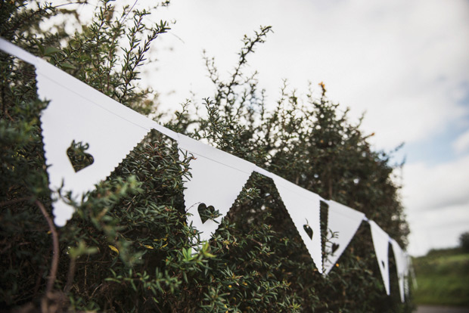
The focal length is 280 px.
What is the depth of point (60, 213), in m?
0.34
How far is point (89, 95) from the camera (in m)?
0.42
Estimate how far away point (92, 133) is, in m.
0.41
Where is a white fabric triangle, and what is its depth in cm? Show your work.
Pixel: (85, 128)
Edge pixels: (66, 222), (73, 77)
Apparent span = √((73 - 66)² + (222 - 77)²) = 145 px
True span ≈ 20.9 cm
Distance from the camera = focal length × true span / apparent span = 280 × 20.9 / 145 = 40.4 cm
